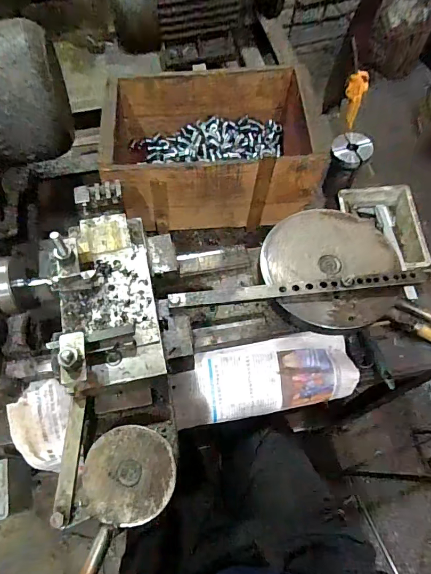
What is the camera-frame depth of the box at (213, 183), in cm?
72.2
